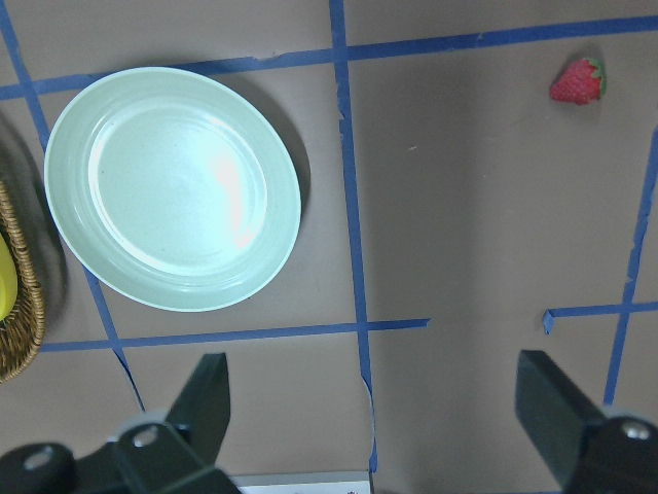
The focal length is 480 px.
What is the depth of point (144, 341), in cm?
45.7
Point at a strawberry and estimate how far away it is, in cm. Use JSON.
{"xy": [581, 82], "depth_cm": 32.4}
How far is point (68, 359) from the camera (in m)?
0.469
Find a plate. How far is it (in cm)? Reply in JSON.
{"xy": [172, 187], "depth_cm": 38.4}
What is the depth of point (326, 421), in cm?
49.4
